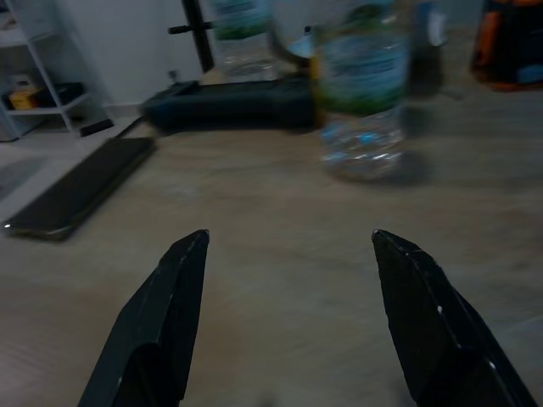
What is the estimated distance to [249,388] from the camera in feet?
0.528

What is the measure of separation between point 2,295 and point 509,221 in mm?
340

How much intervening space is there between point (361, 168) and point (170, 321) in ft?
0.734

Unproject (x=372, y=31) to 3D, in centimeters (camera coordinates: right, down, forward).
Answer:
(6.1, -10.5, 21.3)

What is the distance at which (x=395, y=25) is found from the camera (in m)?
0.217

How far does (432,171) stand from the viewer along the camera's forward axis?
0.889 feet

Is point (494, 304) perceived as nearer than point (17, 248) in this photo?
Yes

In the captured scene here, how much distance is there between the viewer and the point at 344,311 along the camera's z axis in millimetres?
186

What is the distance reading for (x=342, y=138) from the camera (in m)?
0.262

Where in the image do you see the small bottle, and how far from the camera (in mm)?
(361, 94), 233 mm

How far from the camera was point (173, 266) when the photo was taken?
3.30 inches

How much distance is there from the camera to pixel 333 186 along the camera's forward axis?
27.6 cm

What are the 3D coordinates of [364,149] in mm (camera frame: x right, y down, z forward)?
(68, -39, 261)

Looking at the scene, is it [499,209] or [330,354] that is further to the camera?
[499,209]

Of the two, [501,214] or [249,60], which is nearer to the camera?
[501,214]

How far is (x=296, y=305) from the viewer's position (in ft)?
0.634

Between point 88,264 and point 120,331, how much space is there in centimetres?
20.8
